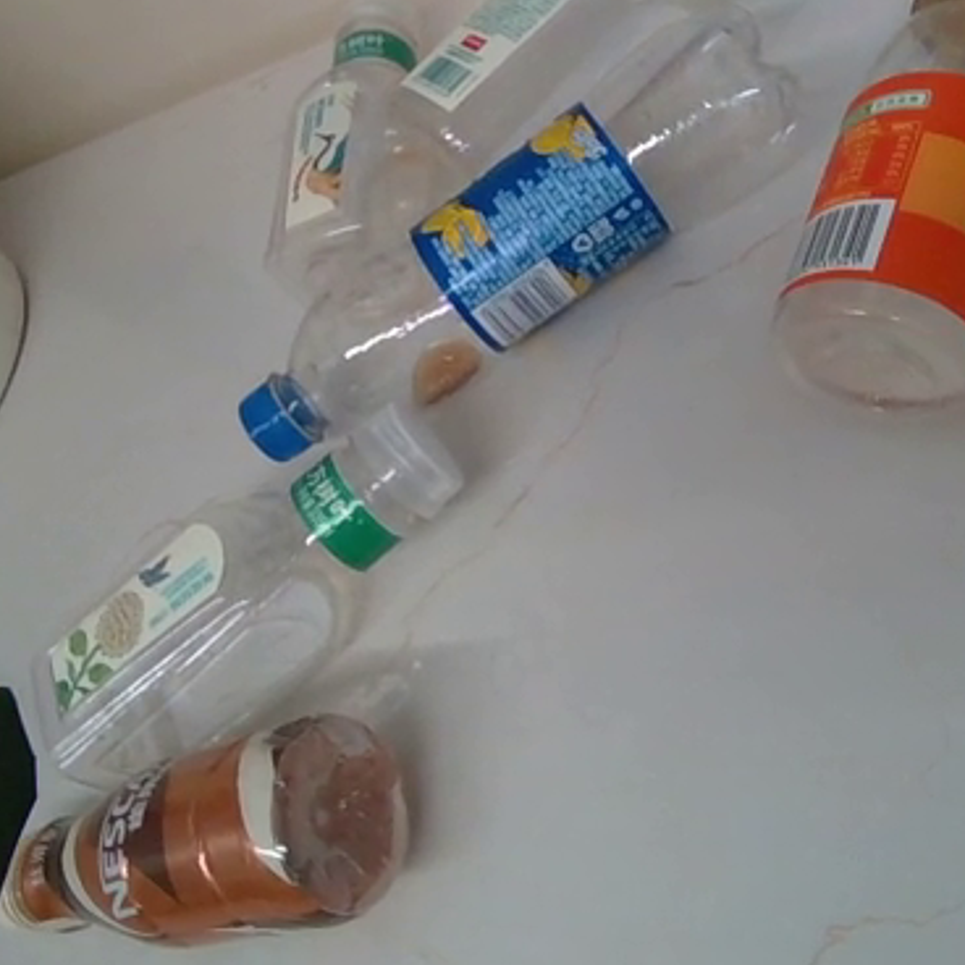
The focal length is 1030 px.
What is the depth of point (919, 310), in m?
0.26
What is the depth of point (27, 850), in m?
0.34
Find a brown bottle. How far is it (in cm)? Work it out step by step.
Position in the image: (274, 829)
Opposite edges: (190, 757), (214, 931)
Span in the image = sqrt((214 - 190)**2 + (931 - 757)**2) = 176 px
Actual span ~ 4.7 cm
Depth = focal length * actual span / span in the image = 1030 * 4.7 / 176 = 27.5 cm
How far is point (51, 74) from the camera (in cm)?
63.4
